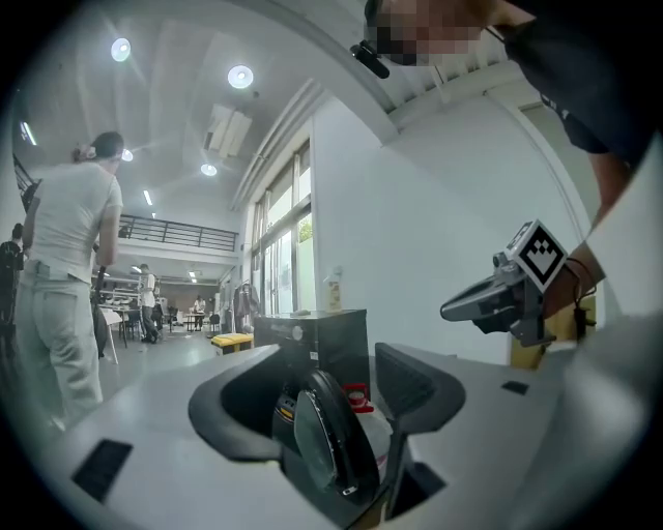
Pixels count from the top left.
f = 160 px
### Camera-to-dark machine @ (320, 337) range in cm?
62.4 centimetres

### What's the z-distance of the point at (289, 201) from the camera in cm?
345.4 centimetres

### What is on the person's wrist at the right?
A dark device with a black-and-white patterned marker cube is at the person's wrist.

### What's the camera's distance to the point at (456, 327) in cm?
83.2 centimetres

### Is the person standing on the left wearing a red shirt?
No, the shirt is white.

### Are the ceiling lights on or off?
The ceiling lights are on.

